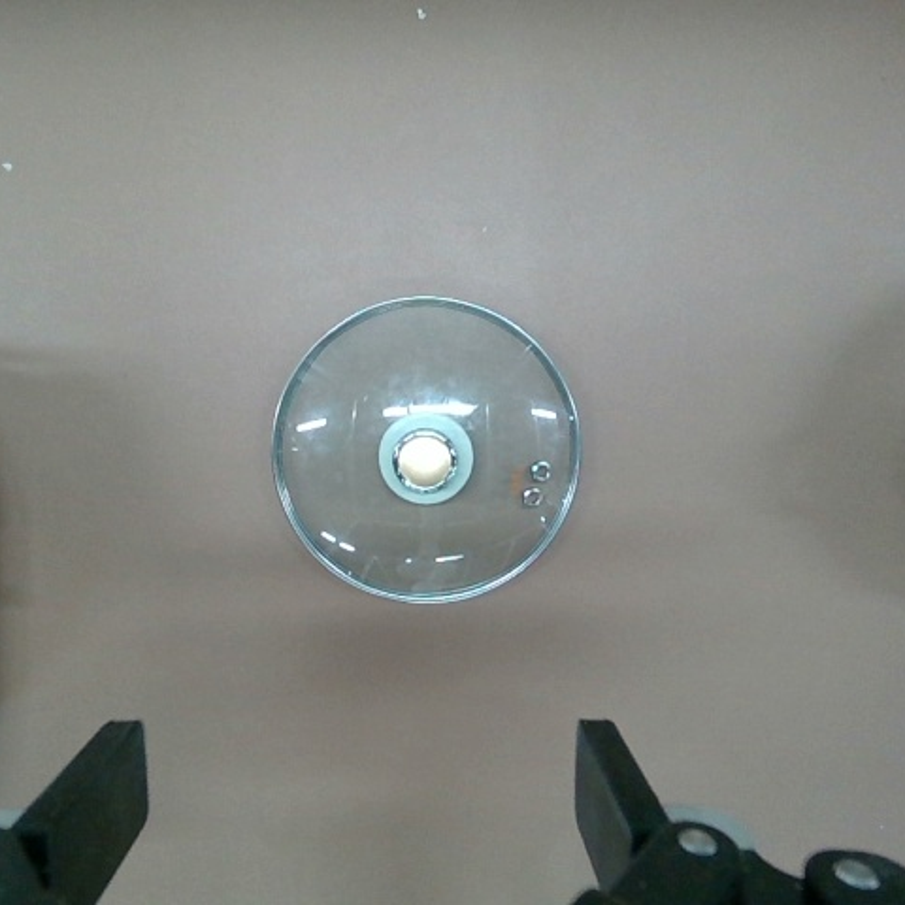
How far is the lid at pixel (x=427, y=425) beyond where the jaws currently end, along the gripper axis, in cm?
About 38.3 cm.
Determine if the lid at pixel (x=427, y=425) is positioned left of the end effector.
no
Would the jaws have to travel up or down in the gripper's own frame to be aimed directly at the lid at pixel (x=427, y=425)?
Up.
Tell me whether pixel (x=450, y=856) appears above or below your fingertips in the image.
Below.
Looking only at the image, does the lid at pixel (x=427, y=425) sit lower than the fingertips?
No.
